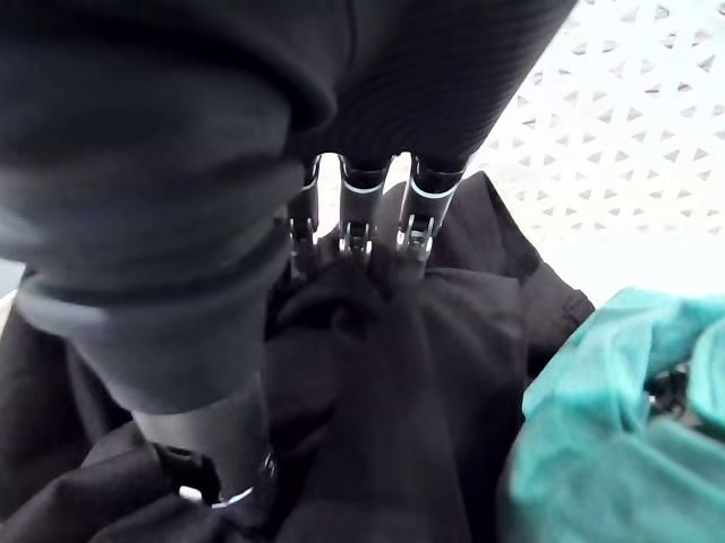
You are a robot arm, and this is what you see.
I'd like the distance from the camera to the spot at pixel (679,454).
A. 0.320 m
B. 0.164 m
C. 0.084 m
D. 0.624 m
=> C. 0.084 m
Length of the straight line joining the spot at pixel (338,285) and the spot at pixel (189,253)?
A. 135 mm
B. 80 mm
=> B. 80 mm
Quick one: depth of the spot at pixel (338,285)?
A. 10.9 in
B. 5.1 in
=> B. 5.1 in
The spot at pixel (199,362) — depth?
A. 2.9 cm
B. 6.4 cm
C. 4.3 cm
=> B. 6.4 cm
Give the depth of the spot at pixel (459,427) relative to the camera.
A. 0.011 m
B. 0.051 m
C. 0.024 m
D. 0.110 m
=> D. 0.110 m
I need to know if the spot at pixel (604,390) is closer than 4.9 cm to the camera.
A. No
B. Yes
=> A. No
